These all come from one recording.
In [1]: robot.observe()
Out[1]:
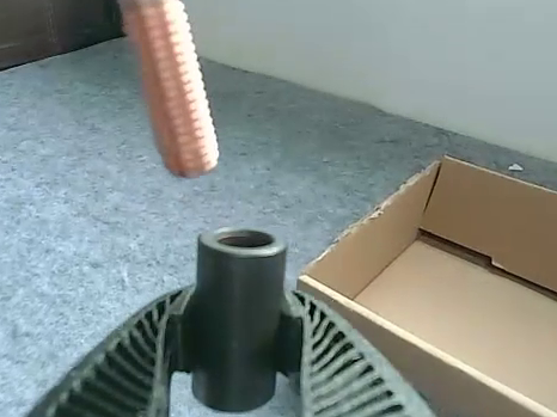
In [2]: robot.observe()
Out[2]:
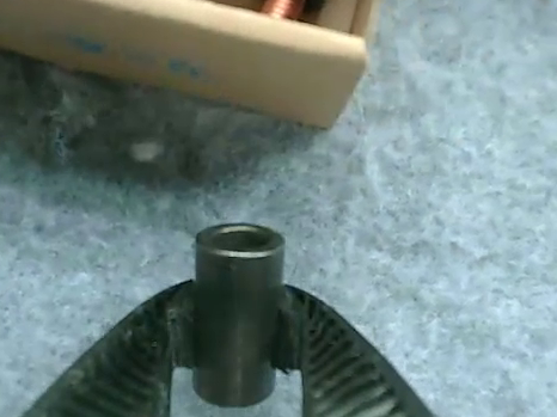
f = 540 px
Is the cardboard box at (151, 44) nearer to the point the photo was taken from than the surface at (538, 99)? Yes.
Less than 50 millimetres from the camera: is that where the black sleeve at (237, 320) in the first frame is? No.
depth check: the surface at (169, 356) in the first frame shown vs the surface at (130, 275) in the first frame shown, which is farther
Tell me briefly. That would be the surface at (130, 275) in the first frame shown.
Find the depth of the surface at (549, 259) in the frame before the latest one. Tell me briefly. Approximately 310 millimetres.
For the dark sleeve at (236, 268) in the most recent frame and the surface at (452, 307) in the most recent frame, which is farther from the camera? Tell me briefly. That would be the surface at (452, 307) in the most recent frame.
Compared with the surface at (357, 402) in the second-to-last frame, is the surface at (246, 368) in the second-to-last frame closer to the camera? No.
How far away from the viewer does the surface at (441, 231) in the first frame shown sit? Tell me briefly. Roughly 346 millimetres from the viewpoint.
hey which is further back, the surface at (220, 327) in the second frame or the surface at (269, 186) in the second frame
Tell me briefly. My answer is the surface at (269, 186) in the second frame.
